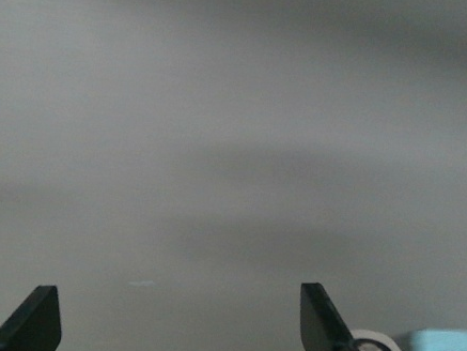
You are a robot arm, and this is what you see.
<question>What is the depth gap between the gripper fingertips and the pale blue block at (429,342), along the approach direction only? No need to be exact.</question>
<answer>about 27 centimetres</answer>
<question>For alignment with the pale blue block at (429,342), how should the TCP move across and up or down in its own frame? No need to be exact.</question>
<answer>right by 25 centimetres / down by 17 centimetres</answer>
